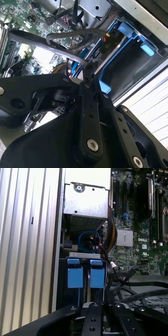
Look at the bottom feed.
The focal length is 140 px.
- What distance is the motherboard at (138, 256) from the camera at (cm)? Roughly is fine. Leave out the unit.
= 35
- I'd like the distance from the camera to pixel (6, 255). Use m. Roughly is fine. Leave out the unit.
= 0.33
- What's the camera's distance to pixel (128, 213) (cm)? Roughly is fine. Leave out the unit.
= 36
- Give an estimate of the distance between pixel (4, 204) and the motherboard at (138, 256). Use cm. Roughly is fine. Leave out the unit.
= 35
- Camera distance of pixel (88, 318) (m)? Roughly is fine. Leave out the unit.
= 0.09
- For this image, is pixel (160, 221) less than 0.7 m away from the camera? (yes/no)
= yes
